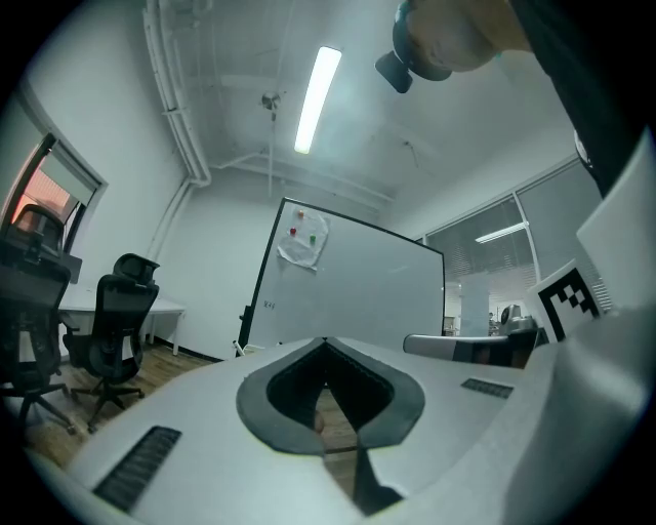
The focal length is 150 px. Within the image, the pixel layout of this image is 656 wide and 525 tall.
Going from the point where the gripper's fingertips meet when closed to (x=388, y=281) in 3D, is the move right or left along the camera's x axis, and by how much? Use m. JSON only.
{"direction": "right", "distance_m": 0.348}

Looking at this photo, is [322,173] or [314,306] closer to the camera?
[314,306]

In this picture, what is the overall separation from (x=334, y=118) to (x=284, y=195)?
157.8 centimetres

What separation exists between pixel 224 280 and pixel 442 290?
267.5 cm

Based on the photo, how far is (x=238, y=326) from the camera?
2071 millimetres

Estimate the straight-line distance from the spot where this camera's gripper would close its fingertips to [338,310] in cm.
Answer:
63.1

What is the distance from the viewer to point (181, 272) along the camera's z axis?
1.922 metres

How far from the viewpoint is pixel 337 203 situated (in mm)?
3079

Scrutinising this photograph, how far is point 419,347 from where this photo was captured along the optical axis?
0.123 m

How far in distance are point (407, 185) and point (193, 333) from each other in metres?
4.422

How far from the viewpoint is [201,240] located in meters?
2.121

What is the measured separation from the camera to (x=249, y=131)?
1940 mm

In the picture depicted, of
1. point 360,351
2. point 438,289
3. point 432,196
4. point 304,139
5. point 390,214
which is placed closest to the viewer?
point 360,351

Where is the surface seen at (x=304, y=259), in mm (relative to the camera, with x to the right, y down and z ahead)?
(-97, -10, 727)

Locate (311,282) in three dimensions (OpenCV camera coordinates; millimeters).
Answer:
(-66, 96, 709)

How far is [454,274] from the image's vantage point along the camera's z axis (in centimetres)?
151.3

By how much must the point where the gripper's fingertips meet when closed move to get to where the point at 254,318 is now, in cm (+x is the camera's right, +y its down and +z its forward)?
(-31.2, 19.0, 49.9)

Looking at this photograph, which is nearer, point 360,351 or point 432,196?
point 360,351

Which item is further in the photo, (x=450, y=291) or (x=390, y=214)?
(x=390, y=214)

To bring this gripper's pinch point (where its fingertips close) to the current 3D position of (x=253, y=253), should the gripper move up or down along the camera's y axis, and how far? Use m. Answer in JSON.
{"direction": "up", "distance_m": 0.187}

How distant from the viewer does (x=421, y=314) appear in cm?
83.9

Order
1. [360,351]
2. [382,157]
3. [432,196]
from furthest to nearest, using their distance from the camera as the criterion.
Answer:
[382,157], [432,196], [360,351]

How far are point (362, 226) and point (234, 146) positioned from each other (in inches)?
118.21

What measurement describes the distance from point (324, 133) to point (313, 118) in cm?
87.8

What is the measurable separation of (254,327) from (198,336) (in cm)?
222.9

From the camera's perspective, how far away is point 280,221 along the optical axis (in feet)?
2.424

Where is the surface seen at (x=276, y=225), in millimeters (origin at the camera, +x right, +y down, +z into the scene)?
(-242, -183, 730)
